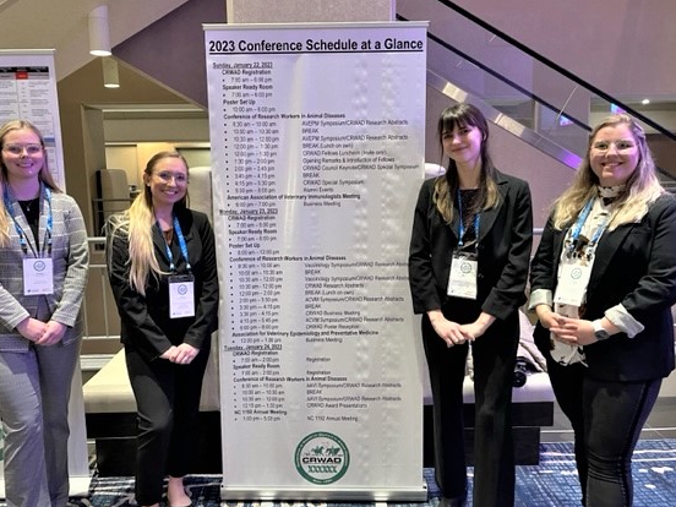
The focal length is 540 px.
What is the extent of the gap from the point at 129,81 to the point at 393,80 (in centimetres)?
643

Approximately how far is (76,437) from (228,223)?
1.25 m

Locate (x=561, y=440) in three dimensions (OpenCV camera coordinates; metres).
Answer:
(1.28, 1.07, 3.14)

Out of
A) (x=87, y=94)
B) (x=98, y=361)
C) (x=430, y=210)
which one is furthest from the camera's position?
(x=87, y=94)

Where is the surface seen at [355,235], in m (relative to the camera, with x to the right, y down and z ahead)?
(0.08, -0.08, 2.33)

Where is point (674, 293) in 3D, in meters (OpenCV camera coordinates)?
(1.05, 0.12, 1.72)

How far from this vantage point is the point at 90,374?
14.8 feet

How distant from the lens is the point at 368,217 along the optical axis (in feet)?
7.62

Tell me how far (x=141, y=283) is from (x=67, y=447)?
1.03 m

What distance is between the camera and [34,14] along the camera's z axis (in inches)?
171

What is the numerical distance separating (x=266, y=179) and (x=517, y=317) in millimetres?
1156

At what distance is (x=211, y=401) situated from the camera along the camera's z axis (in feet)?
8.81

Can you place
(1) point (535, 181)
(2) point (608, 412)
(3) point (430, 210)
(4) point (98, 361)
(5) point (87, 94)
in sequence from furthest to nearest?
1. (5) point (87, 94)
2. (1) point (535, 181)
3. (4) point (98, 361)
4. (3) point (430, 210)
5. (2) point (608, 412)

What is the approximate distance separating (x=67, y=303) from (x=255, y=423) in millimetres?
958

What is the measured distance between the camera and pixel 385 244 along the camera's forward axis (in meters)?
2.33

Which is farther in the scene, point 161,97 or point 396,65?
point 161,97

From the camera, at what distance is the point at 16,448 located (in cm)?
207

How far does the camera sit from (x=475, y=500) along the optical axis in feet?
7.04

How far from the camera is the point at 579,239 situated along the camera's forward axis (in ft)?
6.15

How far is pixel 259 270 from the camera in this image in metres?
2.35

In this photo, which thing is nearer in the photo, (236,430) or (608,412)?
(608,412)

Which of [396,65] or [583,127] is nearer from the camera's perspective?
[396,65]

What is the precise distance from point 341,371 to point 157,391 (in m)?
0.78
